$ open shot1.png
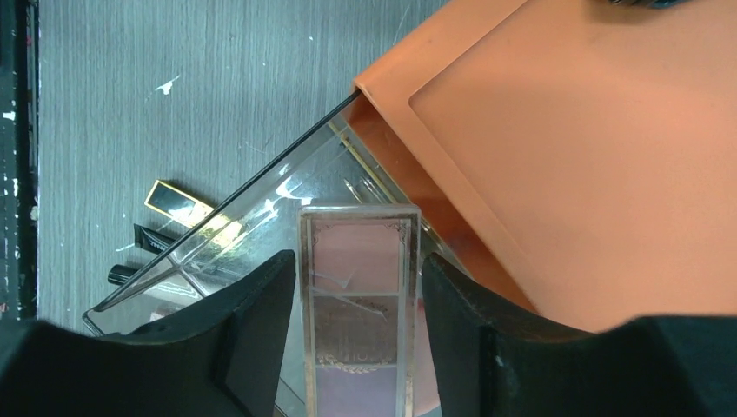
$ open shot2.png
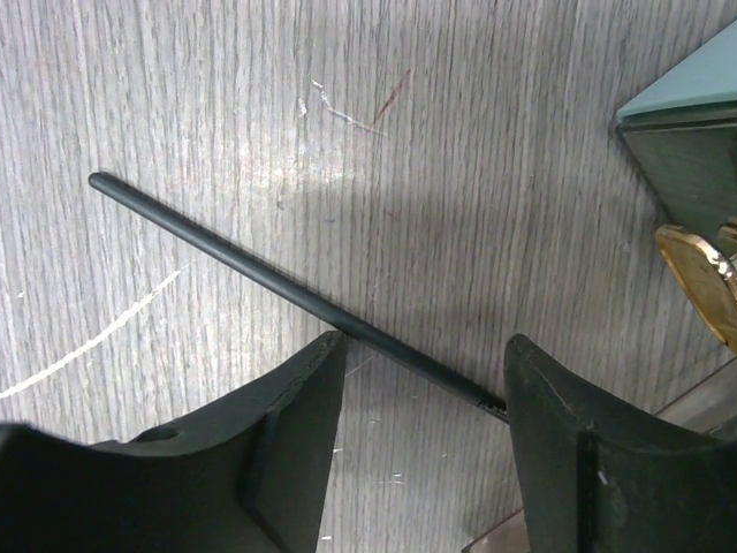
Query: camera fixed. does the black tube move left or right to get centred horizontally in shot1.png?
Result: Right
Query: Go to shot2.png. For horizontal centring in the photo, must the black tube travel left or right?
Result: Right
